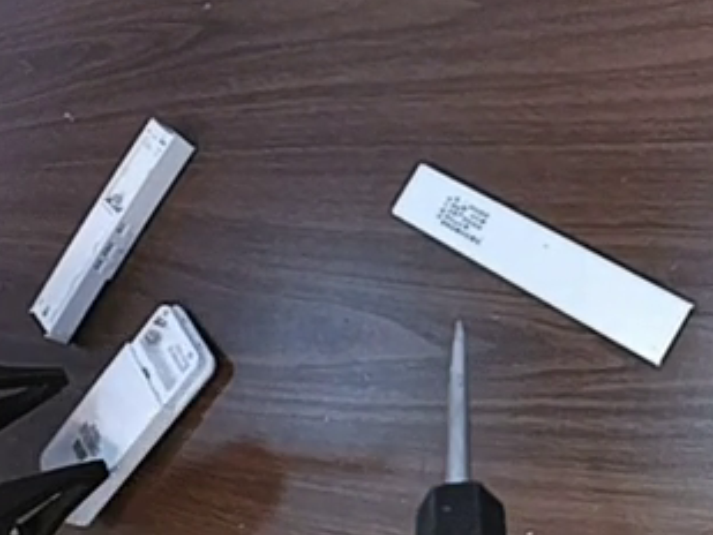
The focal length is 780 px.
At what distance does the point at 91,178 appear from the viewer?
52.7cm

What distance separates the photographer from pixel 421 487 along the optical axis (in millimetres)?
340

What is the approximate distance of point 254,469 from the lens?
38.8 centimetres

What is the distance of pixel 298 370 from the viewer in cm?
39.1

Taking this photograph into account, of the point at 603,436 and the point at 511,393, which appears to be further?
the point at 511,393

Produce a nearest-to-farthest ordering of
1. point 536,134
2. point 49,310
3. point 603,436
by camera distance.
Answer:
point 603,436 → point 536,134 → point 49,310

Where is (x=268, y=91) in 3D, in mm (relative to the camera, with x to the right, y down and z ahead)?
(-53, -105, 460)

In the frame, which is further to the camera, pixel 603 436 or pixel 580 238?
pixel 580 238

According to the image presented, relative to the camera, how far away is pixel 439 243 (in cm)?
37.0

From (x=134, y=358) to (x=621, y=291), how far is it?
0.870 ft

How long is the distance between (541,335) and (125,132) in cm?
33.0

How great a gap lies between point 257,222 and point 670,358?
23.4 cm

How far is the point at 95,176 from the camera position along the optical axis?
20.65 inches

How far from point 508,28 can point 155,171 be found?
22.5 centimetres

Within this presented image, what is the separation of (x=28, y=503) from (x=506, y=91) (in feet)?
1.027

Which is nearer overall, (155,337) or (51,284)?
(155,337)

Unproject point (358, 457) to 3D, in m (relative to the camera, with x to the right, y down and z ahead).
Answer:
(0.000, 0.089, 0.360)

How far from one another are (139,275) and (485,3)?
0.260 metres

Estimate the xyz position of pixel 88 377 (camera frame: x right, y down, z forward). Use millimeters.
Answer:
(-168, 70, 471)

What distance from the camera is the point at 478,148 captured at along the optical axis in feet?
1.225

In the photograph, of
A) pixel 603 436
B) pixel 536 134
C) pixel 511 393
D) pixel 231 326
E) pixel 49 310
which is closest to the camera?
pixel 603 436

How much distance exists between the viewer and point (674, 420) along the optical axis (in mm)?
291

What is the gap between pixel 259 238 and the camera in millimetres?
428
